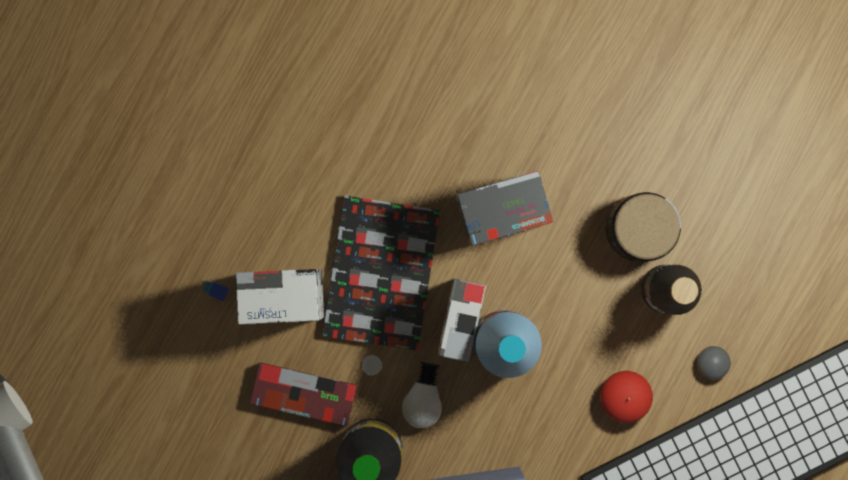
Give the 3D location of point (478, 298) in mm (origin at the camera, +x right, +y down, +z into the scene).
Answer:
(64, 68, 2866)

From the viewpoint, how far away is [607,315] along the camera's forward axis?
303.1cm

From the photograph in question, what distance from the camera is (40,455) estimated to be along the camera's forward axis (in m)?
3.03

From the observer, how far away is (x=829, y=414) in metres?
3.01

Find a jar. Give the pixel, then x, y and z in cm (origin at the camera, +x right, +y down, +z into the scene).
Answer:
(643, 227), at (26.1, -1.5, 290.9)

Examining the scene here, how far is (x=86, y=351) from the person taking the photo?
3031 mm

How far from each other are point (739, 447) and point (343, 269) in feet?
1.75

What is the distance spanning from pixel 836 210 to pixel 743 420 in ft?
0.94

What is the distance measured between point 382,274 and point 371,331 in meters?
0.07

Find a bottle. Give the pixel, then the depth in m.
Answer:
(370, 451), 2.789 m

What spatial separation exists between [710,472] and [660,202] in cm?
35.4

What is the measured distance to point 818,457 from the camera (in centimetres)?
301.2

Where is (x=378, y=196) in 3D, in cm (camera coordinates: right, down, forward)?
(-5.6, -5.4, 303.2)

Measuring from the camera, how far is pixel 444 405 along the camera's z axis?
3030 mm

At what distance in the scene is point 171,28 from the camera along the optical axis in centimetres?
303.4

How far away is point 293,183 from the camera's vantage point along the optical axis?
303.3 centimetres
